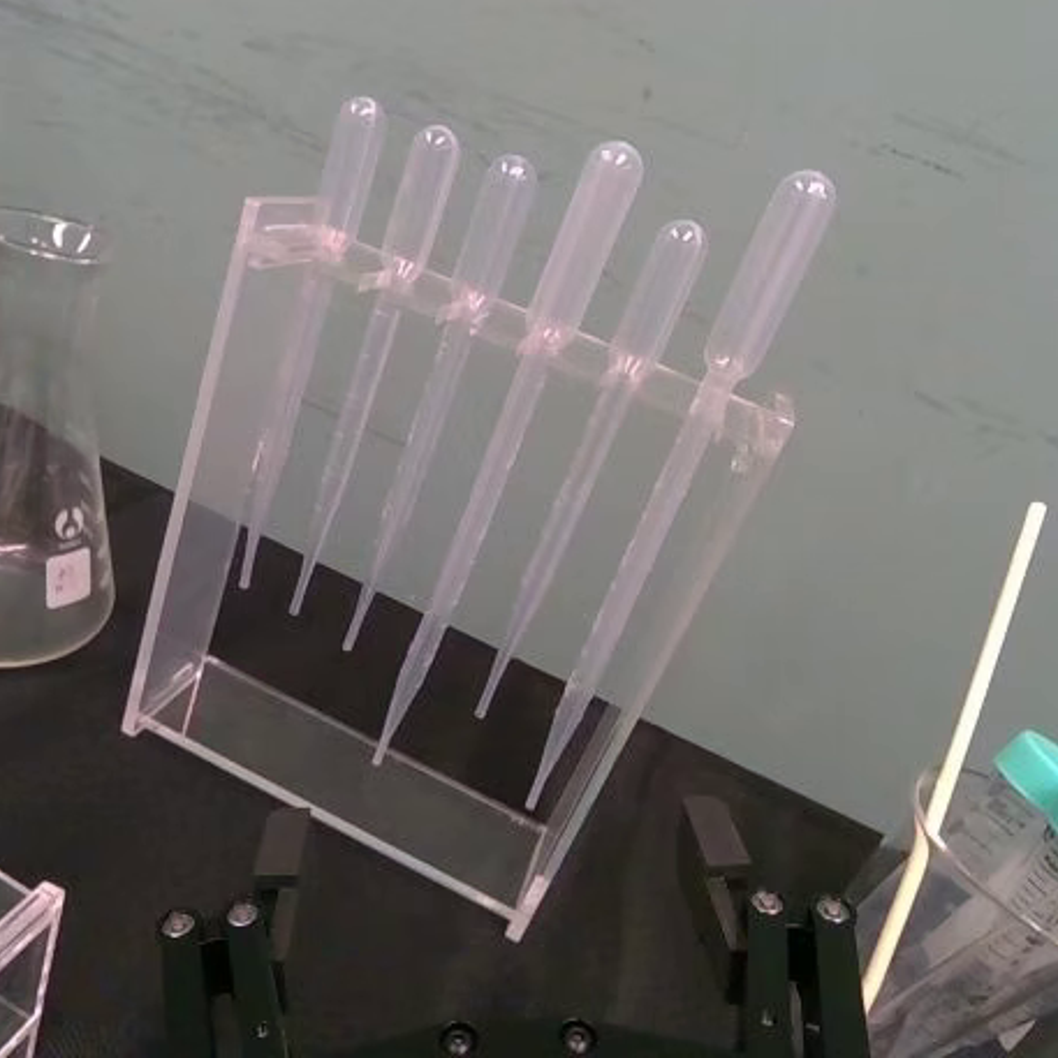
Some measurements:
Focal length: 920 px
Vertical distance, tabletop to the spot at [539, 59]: 0.257 meters
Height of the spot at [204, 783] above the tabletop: 0.000 meters
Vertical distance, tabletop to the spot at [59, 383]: 0.104 meters
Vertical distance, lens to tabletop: 0.234 meters
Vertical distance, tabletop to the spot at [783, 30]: 0.316 meters
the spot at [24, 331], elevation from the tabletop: 0.120 meters
